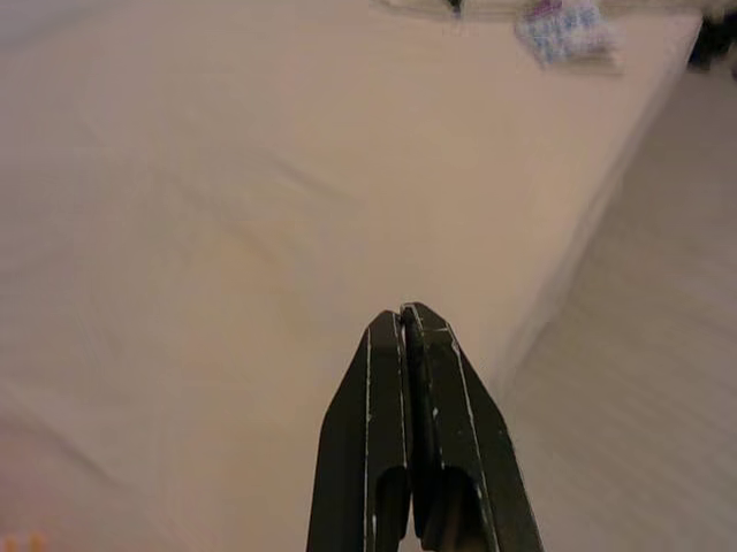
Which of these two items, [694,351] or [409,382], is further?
[694,351]

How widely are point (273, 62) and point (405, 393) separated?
813mm

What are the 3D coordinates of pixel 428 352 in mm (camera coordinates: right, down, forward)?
(10, 13, 82)

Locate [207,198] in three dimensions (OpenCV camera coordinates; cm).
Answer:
(-19.5, -9.2, 56.2)

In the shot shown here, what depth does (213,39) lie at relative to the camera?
81.0cm

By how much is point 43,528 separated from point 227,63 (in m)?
0.689

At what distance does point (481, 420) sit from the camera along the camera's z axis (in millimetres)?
72

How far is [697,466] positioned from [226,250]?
2.956ft

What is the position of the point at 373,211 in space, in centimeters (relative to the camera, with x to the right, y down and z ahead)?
(0.3, -7.4, 54.7)

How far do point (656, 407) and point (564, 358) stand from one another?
0.609ft

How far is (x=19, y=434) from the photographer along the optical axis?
0.419 meters

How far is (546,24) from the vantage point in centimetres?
87.1

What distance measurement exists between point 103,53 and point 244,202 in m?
0.488

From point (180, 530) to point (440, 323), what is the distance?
38.3cm

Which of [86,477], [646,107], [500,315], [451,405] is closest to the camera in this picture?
[451,405]

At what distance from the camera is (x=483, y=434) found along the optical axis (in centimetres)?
7.0

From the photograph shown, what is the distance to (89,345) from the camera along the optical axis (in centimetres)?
46.3

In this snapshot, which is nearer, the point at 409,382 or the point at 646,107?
the point at 409,382

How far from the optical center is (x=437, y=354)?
0.268 ft

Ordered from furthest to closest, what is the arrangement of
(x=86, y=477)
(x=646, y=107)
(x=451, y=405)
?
1. (x=646, y=107)
2. (x=86, y=477)
3. (x=451, y=405)

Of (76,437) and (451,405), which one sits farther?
(76,437)

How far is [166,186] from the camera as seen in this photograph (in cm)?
57.8

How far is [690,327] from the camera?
1.010 m
